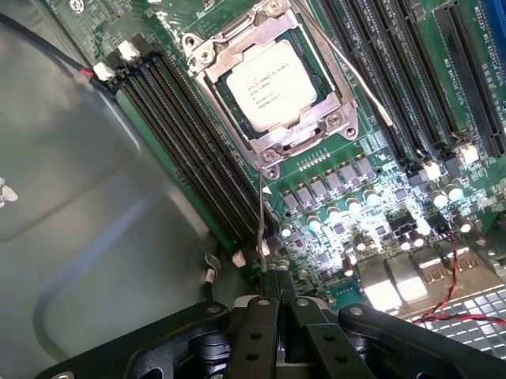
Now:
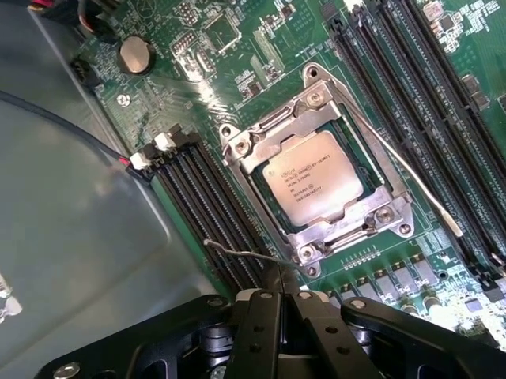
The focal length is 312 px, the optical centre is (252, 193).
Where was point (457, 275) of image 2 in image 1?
[390, 170]
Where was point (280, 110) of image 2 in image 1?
[241, 19]
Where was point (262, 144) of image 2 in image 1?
[225, 54]
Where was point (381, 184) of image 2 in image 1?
[332, 91]
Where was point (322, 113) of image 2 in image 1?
[281, 22]
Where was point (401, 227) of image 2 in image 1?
[347, 131]
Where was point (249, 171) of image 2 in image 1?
[213, 81]
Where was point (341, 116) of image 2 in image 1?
[298, 25]
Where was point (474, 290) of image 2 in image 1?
[402, 181]
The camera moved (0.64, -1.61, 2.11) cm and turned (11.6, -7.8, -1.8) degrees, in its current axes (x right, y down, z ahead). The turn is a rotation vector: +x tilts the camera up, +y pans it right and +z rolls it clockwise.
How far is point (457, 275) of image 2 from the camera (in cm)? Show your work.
In image 1: (390, 170)
Lens distortion: small
With the camera's turn undone = (390, 170) rotated by (-11.6, 7.8, 1.8) degrees = (445, 240)
Parallax in y = 240 - 275 = -35 px
Pixels from centre = 240 - 193 = 47 px
Depth = (focal length * move down - pixels from centre * move ahead) / parallax = (312 * (-1.61) - 47 * 2.11) / (-35) = (-502.32 - 99.17) / (-35) = -601.49 / (-35) = 17.2 cm
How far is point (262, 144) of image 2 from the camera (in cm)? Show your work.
In image 1: (225, 54)
Lens distortion: small
With the camera's turn undone = (225, 54) rotated by (-11.6, 7.8, 1.8) degrees = (271, 124)
Parallax in y = 124 - 144 = -20 px
Pixels from centre = 124 - 193 = -69 px
Depth = (focal length * move down - pixels from centre * move ahead) / parallax = (312 * (-1.61) - (-69) * 2.11) / (-20) = (-502.32 - (-145.59)) / (-20) = -356.73 / (-20) = 17.8 cm
